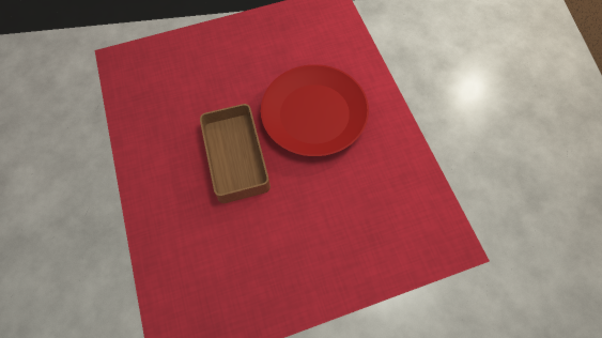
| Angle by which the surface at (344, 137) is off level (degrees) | 28 degrees |
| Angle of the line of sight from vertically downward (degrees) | 25 degrees |
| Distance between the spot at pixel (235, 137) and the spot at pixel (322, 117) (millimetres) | 134 millimetres |
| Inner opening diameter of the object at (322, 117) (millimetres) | 157 millimetres |
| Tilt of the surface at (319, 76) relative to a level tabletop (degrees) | 29 degrees |
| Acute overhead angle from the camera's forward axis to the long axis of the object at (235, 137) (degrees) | 12 degrees |
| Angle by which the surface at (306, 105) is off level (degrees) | 0 degrees |
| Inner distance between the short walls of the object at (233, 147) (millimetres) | 131 millimetres |
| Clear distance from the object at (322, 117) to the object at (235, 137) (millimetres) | 12 millimetres |
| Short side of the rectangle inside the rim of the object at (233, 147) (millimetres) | 71 millimetres |
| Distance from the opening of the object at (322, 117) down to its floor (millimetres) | 15 millimetres |
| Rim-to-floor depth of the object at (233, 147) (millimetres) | 27 millimetres |
